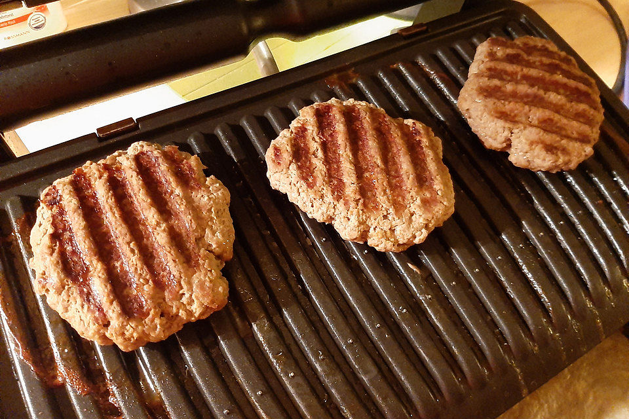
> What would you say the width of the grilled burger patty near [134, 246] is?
9.8 cm.
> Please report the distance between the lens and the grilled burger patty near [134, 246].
29.0 cm.
